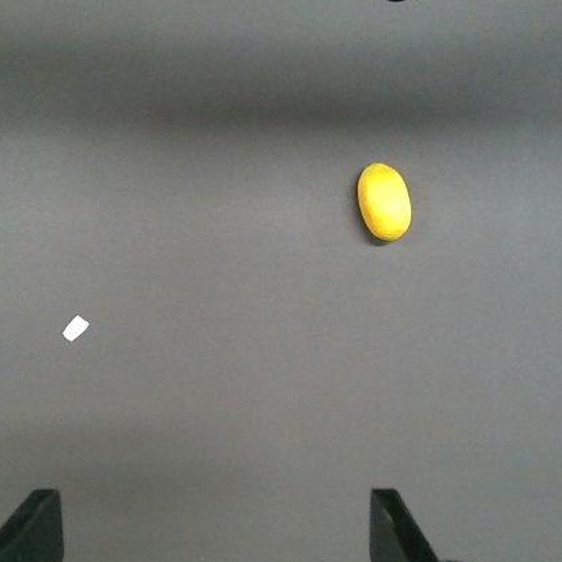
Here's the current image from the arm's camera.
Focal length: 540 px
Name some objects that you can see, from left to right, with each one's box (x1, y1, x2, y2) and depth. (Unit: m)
1. small white rectangle: [63, 316, 90, 342]; 0.577 m
2. yellow lemon: [358, 163, 411, 241]; 0.525 m

